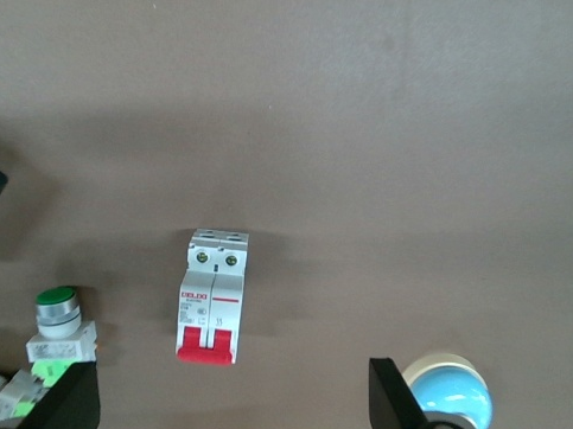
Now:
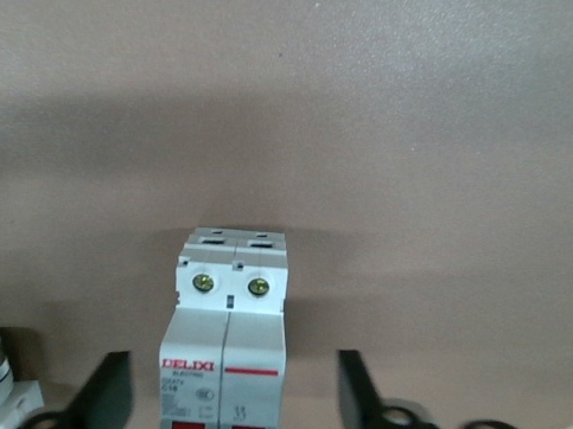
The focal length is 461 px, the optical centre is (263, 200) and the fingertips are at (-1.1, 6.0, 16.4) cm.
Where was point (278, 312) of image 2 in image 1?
[241, 274]
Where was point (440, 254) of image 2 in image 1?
[340, 249]
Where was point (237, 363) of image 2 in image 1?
[218, 295]
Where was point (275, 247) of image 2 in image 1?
[242, 240]
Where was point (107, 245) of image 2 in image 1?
[143, 237]
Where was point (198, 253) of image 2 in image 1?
[199, 241]
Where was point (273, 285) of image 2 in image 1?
[239, 259]
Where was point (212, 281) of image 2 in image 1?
[207, 256]
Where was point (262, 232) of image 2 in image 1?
[235, 232]
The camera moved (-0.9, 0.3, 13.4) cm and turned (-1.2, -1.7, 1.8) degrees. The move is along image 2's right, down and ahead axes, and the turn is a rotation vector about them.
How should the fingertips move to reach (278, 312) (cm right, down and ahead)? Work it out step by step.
Match in image 1: (241, 274)
Lens distortion: small
Corrected for the turn = (241, 274) rotated by (1.2, 1.7, -1.8) degrees = (257, 265)
Shift in y = 265 - 312 = -47 px
Pixels from centre = 265 - 200 = 65 px
Depth = (focal length × move down - pixels from centre × move ahead) / shift = (461 × 0.3 - 65 × 13.4) / (-47) = (138.3 - 871) / (-47) = -732.7 / (-47) = 15.6 cm
Right of the camera = (x - centre x) × depth / focal length = (278 - 263) × 15.6 / 461 = 0.5 cm
Down from the camera = (y - centre y) × depth / focal length = (312 - 200) × 15.6 / 461 = 3.8 cm
Offset = (right, down, depth) - fingertips = (0.5, 3.8, 15.6) - (-1.1, 6.0, 16.4) = (1.6, -2.2, -0.8) cm
Is that point where the fingertips would close? no
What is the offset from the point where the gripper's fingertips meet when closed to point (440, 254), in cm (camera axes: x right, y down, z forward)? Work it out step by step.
Match in image 1: (340, 249)
Lens distortion: small
Corrected for the turn = (340, 249) rotated by (1.2, 1.7, -1.8) degrees = (355, 237)
Shift in x = 355 - 440 = -85 px
Pixels from centre = 355 - 263 = 92 px
Depth = (focal length × move right - pixels from centre × move ahead) / shift = (461 × (-0.9) - 92 × 13.4) / (-85) = (-414.9 - 1232.8) / (-85) = -1647.7 / (-85) = 19.4 cm
Right of the camera = (x - centre x) × depth / focal length = (440 - 263) × 19.4 / 461 = 7.4 cm
Down from the camera = (y - centre y) × depth / focal length = (254 - 200) × 19.4 / 461 = 2.3 cm
Offset = (right, down, depth) - fingertips = (7.4, 2.3, 19.4) - (-1.1, 6.0, 16.4) = (8.5, -3.7, 3.0) cm
Is that point where the fingertips would close? no
